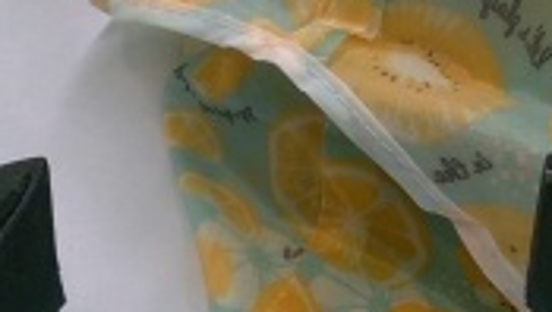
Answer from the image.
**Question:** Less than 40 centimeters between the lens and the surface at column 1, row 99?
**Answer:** Yes

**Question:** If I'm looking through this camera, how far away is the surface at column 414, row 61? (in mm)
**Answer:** The surface at column 414, row 61 sits about 169 millimeters away.

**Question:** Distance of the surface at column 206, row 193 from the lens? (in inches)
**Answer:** Depth: 8.6 inches.

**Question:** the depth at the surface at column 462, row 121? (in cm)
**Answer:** Looks like 16.0 centimeters.

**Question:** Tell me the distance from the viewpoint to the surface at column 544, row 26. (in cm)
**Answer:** It's roughly 16.0 centimeters from the lens.

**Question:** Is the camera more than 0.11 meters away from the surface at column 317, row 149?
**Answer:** Yes

